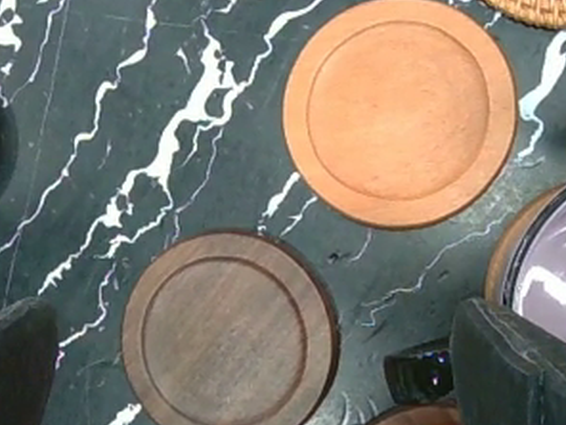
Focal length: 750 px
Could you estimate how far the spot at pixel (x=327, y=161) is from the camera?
About 29.6 cm
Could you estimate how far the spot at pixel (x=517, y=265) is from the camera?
About 19.4 cm
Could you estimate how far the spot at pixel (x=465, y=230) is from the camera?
About 28.9 cm
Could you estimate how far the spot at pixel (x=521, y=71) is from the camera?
About 28.8 cm
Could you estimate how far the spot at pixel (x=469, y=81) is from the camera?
About 28.5 cm
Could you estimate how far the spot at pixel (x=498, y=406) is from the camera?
About 11.9 cm
